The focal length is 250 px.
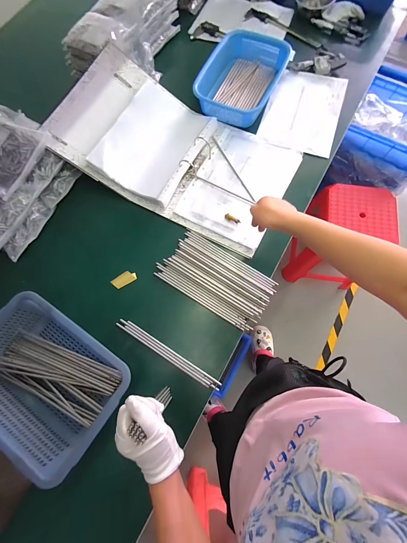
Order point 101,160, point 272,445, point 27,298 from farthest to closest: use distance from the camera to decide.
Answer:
point 101,160
point 27,298
point 272,445

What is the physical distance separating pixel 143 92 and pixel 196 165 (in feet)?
0.780

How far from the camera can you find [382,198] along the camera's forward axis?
935 mm

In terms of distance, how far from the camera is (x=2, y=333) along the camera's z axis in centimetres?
50.7

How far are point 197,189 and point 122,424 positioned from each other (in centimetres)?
54.3

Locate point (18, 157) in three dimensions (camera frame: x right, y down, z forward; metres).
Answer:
(-0.427, -0.264, 0.567)

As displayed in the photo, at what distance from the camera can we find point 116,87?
653 millimetres

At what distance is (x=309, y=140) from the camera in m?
0.686

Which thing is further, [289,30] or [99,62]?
[289,30]

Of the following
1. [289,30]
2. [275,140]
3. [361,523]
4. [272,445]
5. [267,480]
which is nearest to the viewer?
[361,523]

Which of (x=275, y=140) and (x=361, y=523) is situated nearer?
(x=361, y=523)

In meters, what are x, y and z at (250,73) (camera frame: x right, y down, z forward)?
(0.141, -0.591, 0.733)

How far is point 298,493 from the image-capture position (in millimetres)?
207

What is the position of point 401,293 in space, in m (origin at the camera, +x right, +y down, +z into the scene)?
(0.231, 0.025, 0.286)

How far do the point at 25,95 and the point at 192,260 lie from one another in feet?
2.431

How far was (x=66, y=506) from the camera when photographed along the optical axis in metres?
0.470

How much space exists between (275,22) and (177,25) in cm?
31.5

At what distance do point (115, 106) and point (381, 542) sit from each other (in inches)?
33.85

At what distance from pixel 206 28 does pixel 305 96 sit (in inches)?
15.62

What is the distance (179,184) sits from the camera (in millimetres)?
653

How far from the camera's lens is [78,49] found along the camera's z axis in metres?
0.672

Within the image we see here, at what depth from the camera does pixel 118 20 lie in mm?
666

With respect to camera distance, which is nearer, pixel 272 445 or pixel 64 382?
pixel 272 445
